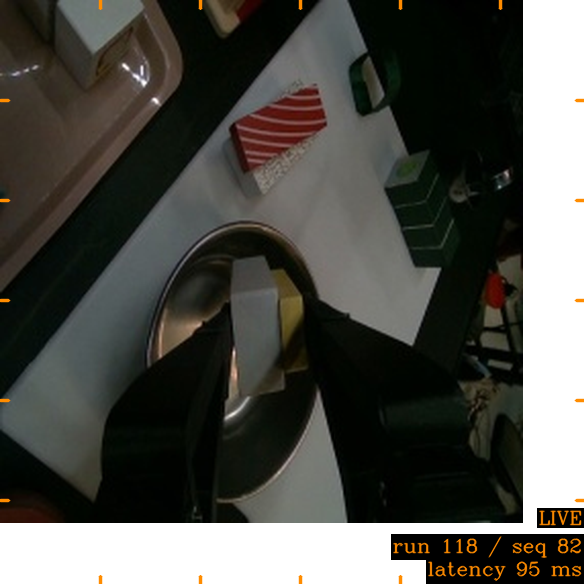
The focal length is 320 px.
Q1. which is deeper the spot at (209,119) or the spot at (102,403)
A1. The spot at (209,119)

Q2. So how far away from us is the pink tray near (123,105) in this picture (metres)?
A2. 0.189 metres

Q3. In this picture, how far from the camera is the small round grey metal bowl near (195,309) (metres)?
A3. 0.209 metres

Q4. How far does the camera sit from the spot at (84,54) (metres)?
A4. 0.154 metres

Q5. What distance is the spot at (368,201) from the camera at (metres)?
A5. 0.308 metres

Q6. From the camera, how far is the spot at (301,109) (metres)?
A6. 0.222 metres

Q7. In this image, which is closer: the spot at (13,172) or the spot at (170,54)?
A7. The spot at (13,172)

